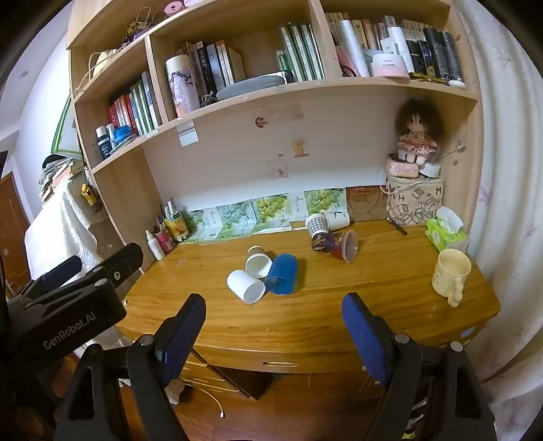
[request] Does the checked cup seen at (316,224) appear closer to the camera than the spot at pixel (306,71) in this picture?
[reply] No.
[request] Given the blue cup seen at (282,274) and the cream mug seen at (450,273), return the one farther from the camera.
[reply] blue cup
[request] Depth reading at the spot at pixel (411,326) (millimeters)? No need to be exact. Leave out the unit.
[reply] 326
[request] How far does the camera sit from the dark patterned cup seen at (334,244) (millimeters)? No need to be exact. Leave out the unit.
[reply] 510
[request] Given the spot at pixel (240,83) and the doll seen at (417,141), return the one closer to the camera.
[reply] spot at pixel (240,83)
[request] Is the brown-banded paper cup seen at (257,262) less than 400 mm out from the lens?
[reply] No.
